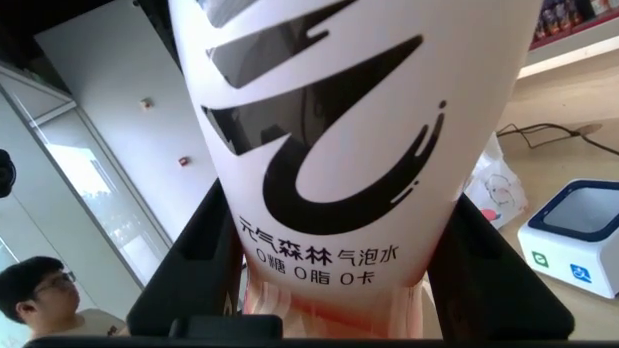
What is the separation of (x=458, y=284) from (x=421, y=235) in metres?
0.017

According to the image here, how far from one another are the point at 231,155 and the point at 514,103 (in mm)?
939

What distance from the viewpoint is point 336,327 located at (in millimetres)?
91

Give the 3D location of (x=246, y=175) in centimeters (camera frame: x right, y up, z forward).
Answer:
(-1.3, 0.0, 6.6)

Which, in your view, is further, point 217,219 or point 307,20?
point 217,219

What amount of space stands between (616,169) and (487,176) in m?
0.180

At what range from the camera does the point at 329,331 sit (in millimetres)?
91

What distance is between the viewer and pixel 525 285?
73mm

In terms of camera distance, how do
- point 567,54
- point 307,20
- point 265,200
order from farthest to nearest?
point 567,54, point 265,200, point 307,20

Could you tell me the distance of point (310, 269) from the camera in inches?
3.03

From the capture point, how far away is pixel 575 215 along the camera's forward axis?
1.204 ft

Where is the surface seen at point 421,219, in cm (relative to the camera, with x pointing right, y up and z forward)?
(2.4, -1.0, 7.2)

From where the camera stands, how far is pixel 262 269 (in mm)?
86

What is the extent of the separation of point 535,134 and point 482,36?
879 millimetres

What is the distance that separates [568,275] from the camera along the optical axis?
35.4 cm

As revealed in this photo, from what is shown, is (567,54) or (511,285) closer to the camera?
(511,285)

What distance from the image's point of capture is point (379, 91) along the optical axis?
0.052m

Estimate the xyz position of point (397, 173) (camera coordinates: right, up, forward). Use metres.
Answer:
(0.016, 0.000, 0.061)

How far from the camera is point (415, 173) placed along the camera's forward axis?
6.2 cm

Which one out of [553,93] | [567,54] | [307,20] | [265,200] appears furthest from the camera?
[553,93]

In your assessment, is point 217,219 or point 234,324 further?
point 217,219

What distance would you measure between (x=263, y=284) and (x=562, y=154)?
2.408 feet

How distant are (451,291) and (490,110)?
0.049m
